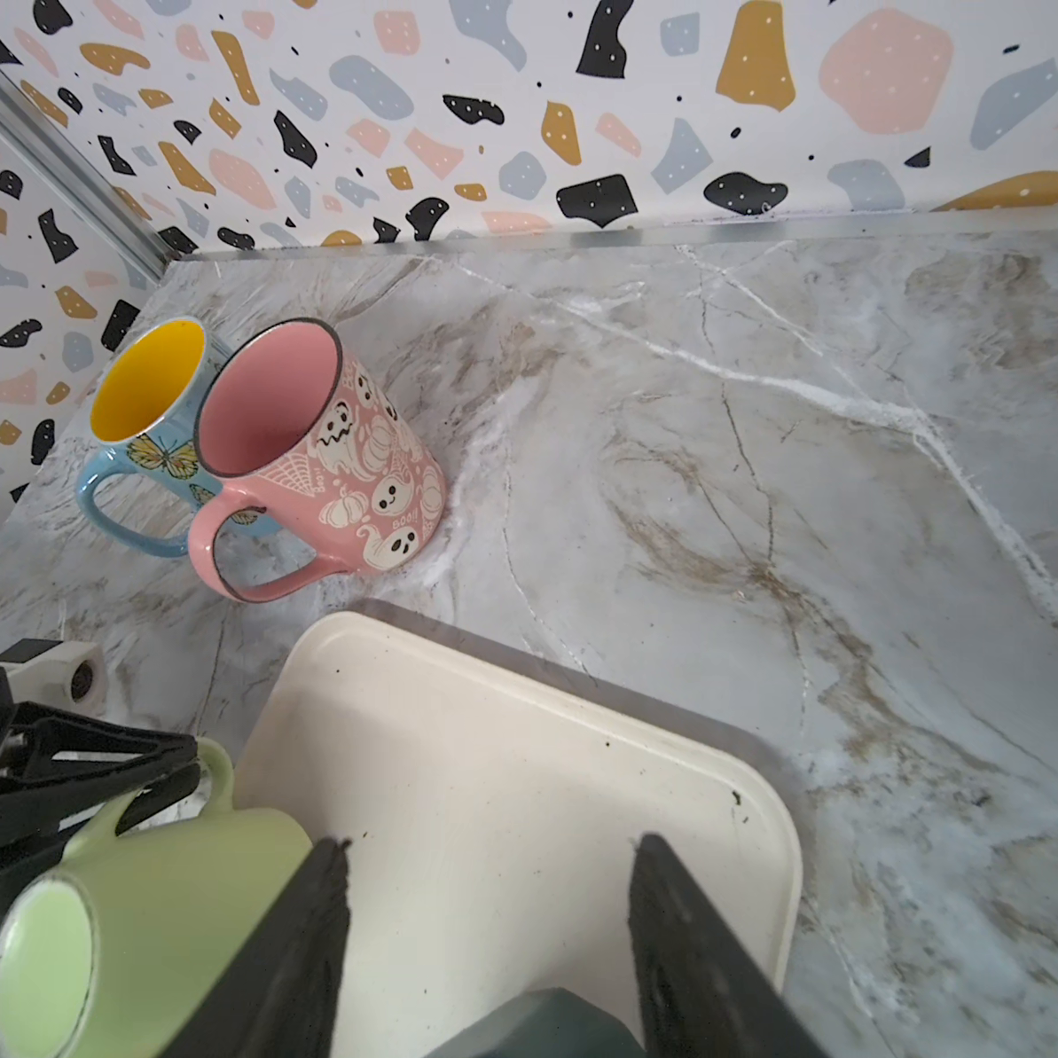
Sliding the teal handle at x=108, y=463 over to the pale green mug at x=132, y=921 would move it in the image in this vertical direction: down.
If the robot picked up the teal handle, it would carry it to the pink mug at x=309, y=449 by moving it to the right in the frame.
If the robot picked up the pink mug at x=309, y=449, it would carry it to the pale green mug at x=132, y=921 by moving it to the left in the frame.
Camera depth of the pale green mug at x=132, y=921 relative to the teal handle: closer.
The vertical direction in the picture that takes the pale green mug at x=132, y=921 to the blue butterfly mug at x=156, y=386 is up.
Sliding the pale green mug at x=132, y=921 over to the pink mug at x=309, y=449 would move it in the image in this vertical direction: up.
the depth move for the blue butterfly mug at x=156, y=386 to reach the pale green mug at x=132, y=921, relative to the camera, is closer
